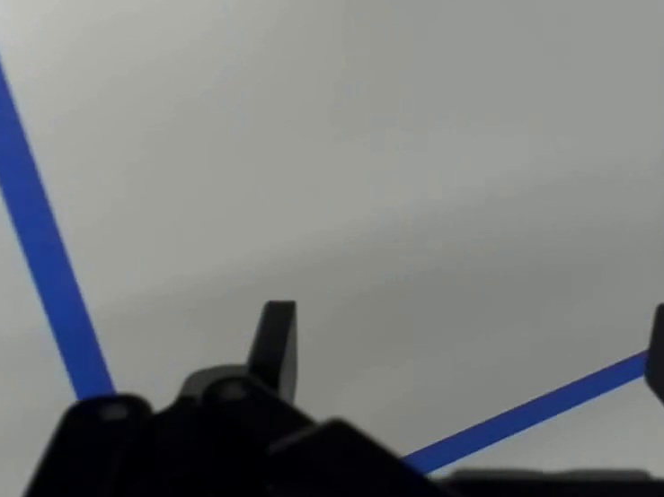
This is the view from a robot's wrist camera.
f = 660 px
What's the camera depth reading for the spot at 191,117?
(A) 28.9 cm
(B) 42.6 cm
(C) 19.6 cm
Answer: (B)
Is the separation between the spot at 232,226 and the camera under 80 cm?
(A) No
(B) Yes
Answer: (B)
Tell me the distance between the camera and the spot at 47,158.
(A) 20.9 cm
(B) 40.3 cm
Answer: (B)
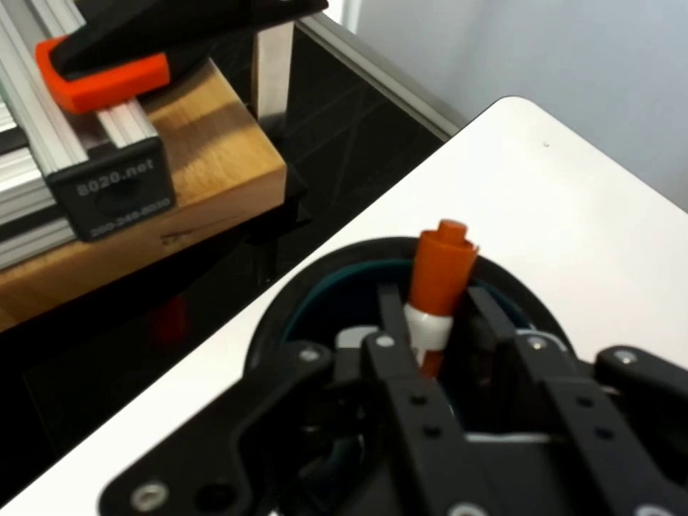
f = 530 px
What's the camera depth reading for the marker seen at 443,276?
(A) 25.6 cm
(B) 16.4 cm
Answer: (B)
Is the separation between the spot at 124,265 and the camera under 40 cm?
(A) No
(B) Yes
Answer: (B)
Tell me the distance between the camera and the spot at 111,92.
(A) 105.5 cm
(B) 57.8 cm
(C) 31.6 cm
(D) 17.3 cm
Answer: (D)
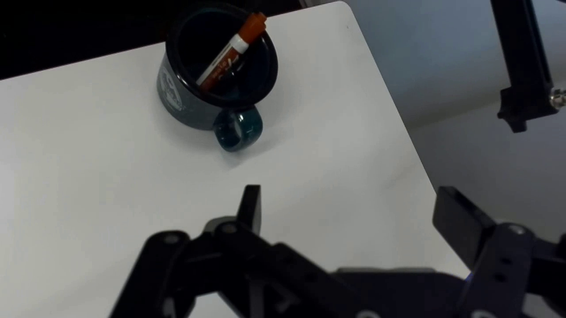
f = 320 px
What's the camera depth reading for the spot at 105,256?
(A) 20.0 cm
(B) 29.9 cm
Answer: (B)
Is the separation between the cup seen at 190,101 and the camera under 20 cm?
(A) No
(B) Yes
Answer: (A)
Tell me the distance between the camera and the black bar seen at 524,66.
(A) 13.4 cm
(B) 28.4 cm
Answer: (B)
